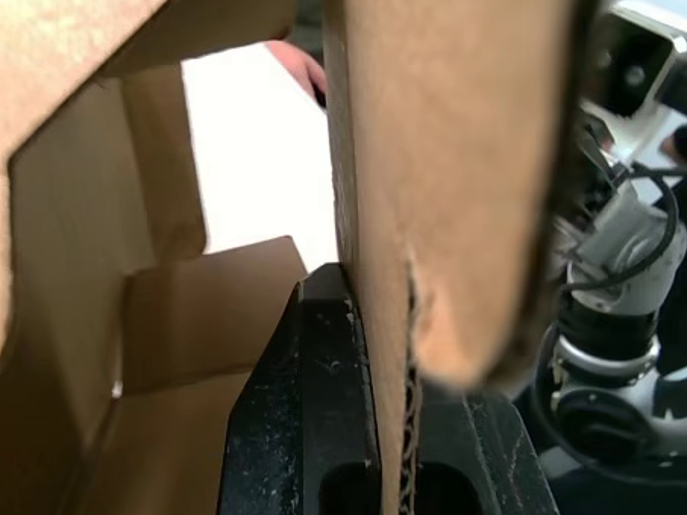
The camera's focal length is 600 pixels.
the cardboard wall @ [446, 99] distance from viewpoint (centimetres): 4.6
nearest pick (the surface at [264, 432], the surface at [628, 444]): surface at [264, 432]
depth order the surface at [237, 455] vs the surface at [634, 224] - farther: surface at [634, 224]
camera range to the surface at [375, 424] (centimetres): 6.4
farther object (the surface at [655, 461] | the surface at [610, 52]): surface at [655, 461]
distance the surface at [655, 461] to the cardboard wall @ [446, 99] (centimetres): 44.3
